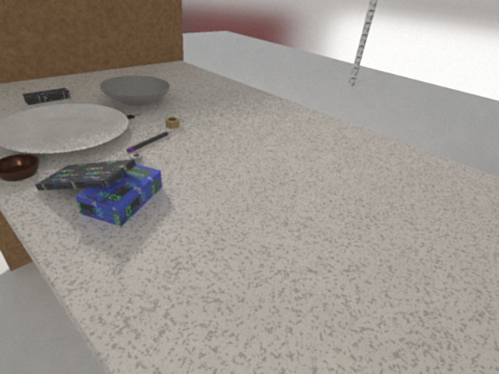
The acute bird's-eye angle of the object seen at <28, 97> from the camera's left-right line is 46°.
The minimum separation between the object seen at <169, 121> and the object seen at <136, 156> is 15.1 cm.
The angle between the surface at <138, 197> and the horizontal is 89°.
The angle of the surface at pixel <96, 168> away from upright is 71°.
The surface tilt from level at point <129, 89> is 32°.
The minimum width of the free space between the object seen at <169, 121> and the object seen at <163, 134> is 2.0 cm.
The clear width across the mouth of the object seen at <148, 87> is 17.6 cm.
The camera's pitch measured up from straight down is 56°.
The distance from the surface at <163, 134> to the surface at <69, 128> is 21.2 cm.
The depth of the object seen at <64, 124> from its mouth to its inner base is 1.7 cm.
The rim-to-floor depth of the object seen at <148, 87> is 4.4 cm.
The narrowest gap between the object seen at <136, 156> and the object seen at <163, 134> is 1.9 cm.
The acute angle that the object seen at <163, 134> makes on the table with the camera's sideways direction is 59°.
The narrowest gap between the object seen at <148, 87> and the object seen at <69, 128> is 3.2 cm.
